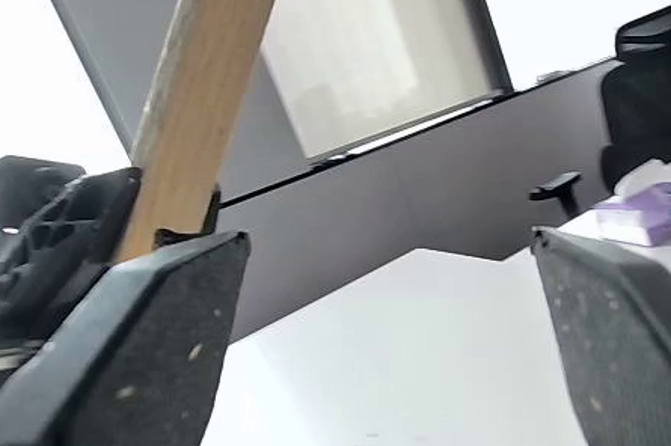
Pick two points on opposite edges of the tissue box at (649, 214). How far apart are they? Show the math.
True size: about 8.3 cm
Edges: (641, 190), (659, 242)
Size in pixels = sqrt((659 - 641)^2 + (242 - 190)^2) = 55 px
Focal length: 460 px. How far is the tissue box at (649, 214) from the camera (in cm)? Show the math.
Distance = focal length * true size / size in pixels = 460 * 8.3 / 55 = 69.4 cm
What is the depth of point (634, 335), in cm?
6.4
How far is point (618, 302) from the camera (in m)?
0.07
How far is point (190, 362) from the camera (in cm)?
7.8
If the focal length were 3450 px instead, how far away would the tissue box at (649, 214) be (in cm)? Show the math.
Distance = focal length * true size / size in pixels = 3450 * 8.3 / 55 = 520.6 cm
